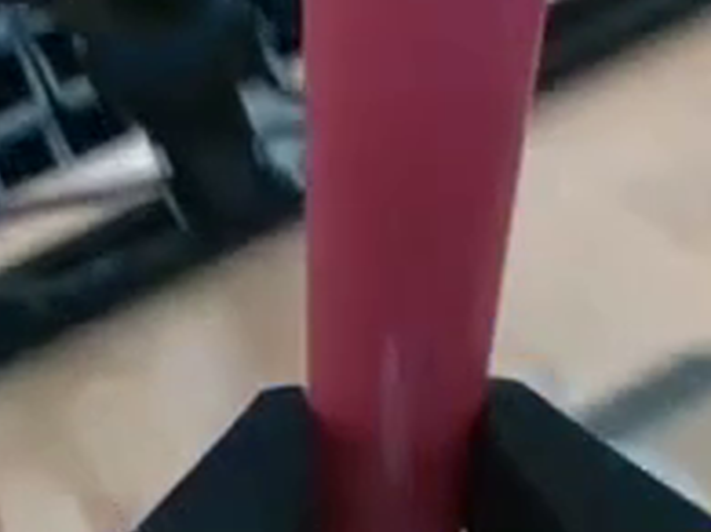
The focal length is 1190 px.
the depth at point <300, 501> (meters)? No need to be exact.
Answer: About 0.08m.
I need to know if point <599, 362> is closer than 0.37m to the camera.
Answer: No.
